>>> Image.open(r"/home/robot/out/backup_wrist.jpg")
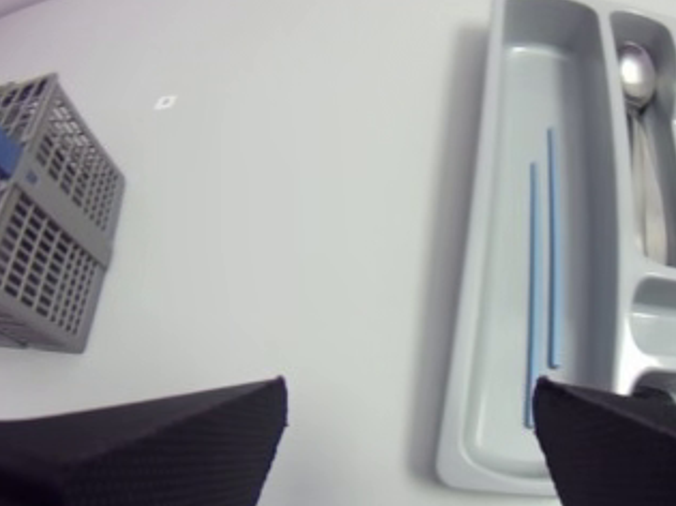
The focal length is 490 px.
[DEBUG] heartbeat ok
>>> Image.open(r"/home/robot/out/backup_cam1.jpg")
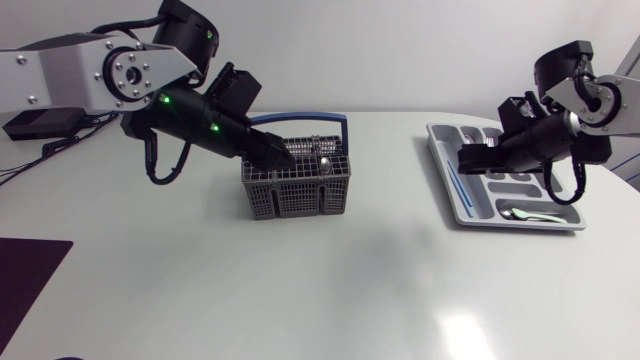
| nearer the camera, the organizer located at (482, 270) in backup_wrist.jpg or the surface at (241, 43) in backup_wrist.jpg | organizer located at (482, 270) in backup_wrist.jpg |
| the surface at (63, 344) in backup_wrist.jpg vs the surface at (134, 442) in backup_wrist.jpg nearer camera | surface at (134, 442) in backup_wrist.jpg |
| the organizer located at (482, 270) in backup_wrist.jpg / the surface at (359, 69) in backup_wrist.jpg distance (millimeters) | 222 |
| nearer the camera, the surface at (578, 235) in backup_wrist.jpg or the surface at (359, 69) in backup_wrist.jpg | surface at (578, 235) in backup_wrist.jpg |
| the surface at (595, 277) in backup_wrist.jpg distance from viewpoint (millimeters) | 257 |
